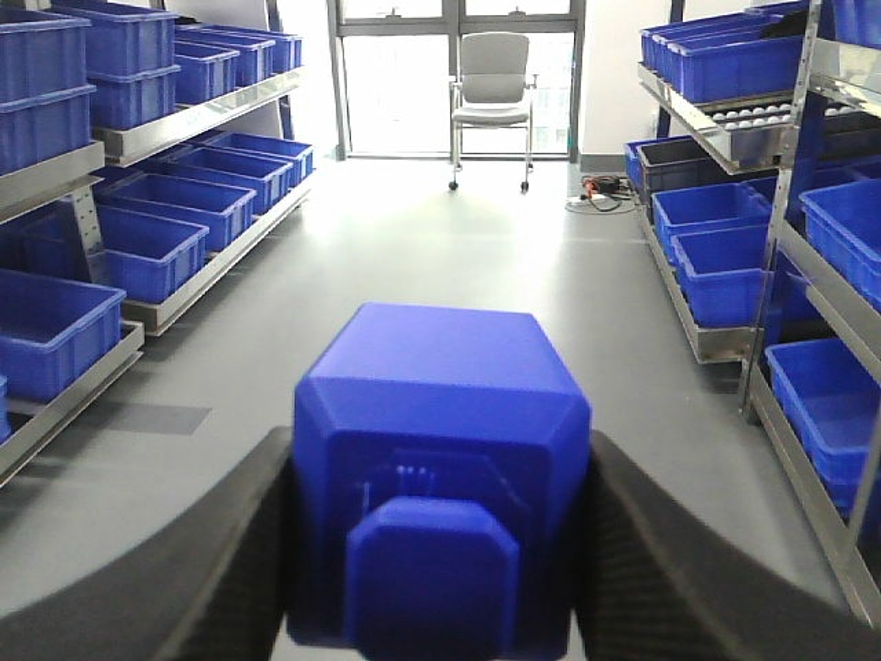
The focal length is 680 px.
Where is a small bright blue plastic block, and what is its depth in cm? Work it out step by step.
Pixel: (434, 393)
Endpoints: (290, 475), (583, 496)
Size in pixels = sqrt((583 - 290)^2 + (496 - 475)^2) = 294 px
Real size: about 4.3 cm
Distance = focal length * real size / size in pixels = 680 * 4.3 / 294 = 9.9 cm
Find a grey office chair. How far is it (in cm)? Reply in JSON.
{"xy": [492, 83], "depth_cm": 429.5}
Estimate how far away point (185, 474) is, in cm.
174.4
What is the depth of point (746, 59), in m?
2.020
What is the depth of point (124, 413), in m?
2.013
